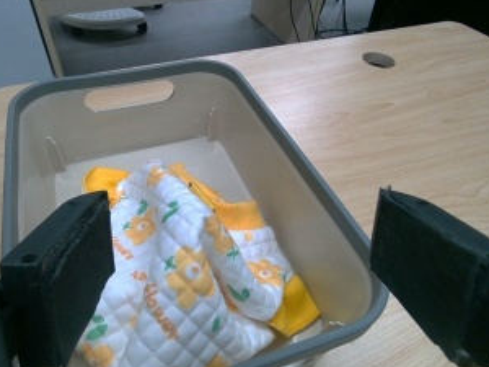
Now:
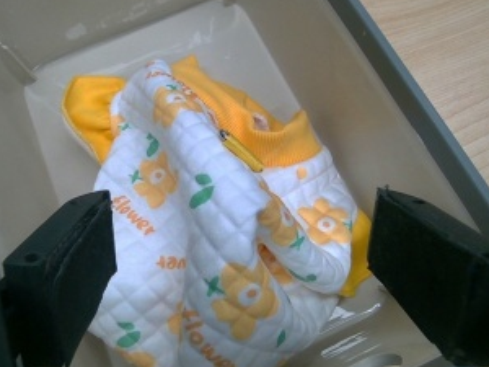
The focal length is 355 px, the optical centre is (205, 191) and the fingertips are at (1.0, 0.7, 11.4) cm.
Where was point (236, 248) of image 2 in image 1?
[188, 237]
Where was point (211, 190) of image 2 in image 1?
[176, 208]
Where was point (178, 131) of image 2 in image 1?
[162, 184]
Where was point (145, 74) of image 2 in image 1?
[146, 162]
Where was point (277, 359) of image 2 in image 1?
[213, 351]
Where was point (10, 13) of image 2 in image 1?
[64, 122]
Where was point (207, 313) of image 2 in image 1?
[162, 284]
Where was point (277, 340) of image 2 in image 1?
[213, 324]
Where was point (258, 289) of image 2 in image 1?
[200, 269]
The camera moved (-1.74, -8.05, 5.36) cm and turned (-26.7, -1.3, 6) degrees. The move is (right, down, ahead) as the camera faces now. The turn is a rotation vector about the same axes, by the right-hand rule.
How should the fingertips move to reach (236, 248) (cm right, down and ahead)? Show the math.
In image 1: (188, 237)
Lens distortion: small
Without the rotation = (188, 237) rotated by (26.7, 1.3, -6) degrees = (192, 68)
Disparity in y = 68 - 248 = -180 px
Pixels from centre = 68 - 191 = -123 px
Depth = (focal length * move down - pixels from centre * move ahead) / disparity = (355 * (-8.05) - (-123) * 5.36) / (-180) = (-2857.75 - (-659.28)) / (-180) = -2198.47 / (-180) = 12.2 cm
Right of the camera = (x - centre x) * depth / focal length = (236 - 205) * 12.2 / 355 = 1.1 cm
Down from the camera = (y - centre y) * depth / focal length = (248 - 191) * 12.2 / 355 = 2.0 cm
Offset = (right, down, depth) - fingertips = (1.1, 2.0, 12.2) - (1.0, 0.7, 11.4) = (0.1, 1.3, 0.8) cm
Between the fingers? maybe
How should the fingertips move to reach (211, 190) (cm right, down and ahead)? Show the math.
In image 1: (176, 208)
Lens distortion: small
Without the rotation = (176, 208) rotated by (26.7, 1.3, -6) degrees = (175, 37)
Disparity in y = 37 - 190 = -153 px
Pixels from centre = 37 - 191 = -154 px
Depth = (focal length * move down - pixels from centre * move ahead) / disparity = (355 * (-8.05) - (-154) * 5.36) / (-153) = (-2857.75 - (-825.44)) / (-153) = -2032.31 / (-153) = 13.3 cm
Right of the camera = (x - centre x) * depth / focal length = (211 - 205) * 13.3 / 355 = 0.2 cm
Down from the camera = (y - centre y) * depth / focal length = (190 - 191) * 13.3 / 355 = 0.0 cm
Offset = (right, down, depth) - fingertips = (0.2, 0.0, 13.3) - (1.0, 0.7, 11.4) = (-0.8, -0.7, 1.9) cm
Between the fingers? no
